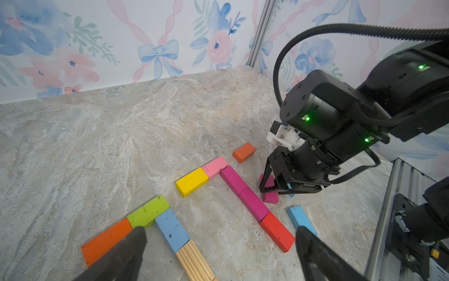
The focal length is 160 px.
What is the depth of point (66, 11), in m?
0.35
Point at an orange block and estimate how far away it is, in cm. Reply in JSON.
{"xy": [97, 247], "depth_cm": 21.9}
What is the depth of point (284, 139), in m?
0.32
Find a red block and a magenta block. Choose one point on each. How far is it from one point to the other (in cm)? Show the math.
Red block: pixel (272, 225), depth ≈ 29.1 cm
Magenta block: pixel (248, 197), depth ≈ 31.8 cm
Offset in the image plane ≈ 5.6 cm
Depth offset = 31.8 - 29.1 = 2.7 cm
Straight-line distance = √(offset in the image plane² + depth offset²) = √(5.6² + 2.7²) = 6.2 cm
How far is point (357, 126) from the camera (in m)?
0.19
